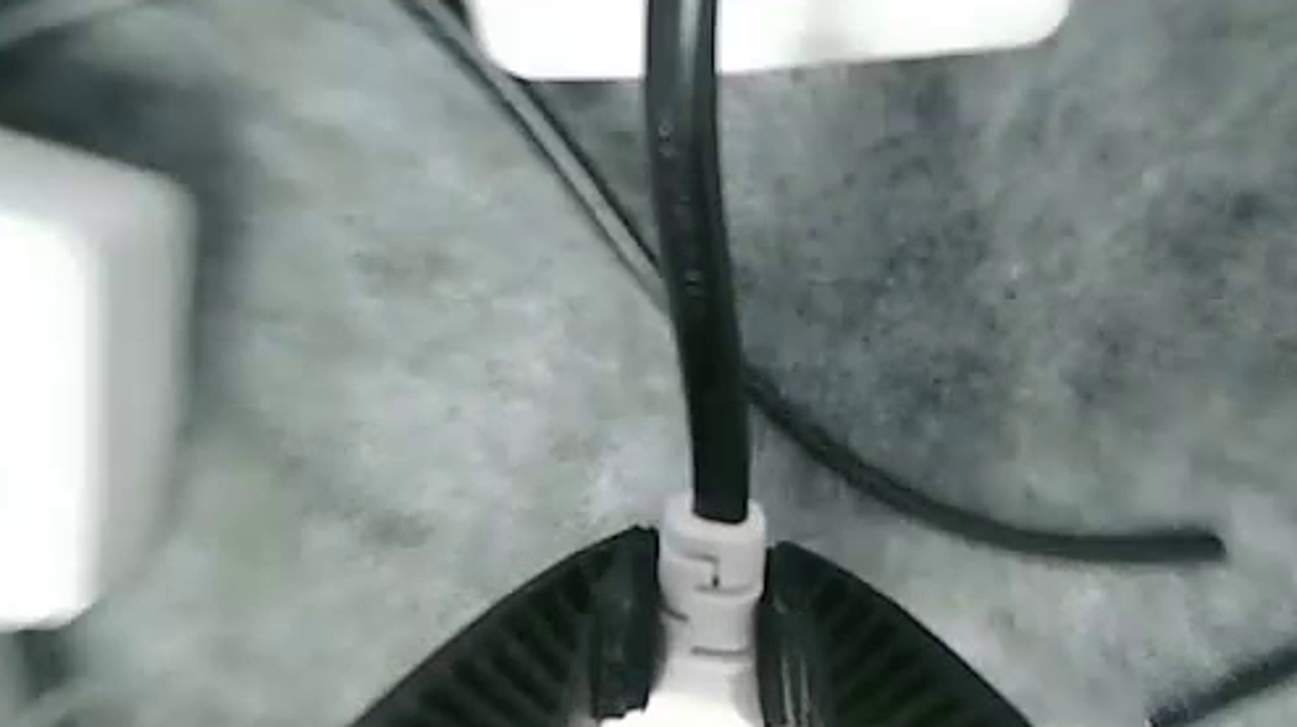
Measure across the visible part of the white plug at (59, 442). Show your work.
Physical size ≈ 5.1 cm
Endpoints: (59, 148), (59, 623)
Size in pixels = 623 - 148 = 475 px
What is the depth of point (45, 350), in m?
0.112
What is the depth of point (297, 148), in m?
0.126
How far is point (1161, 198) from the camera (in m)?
0.125
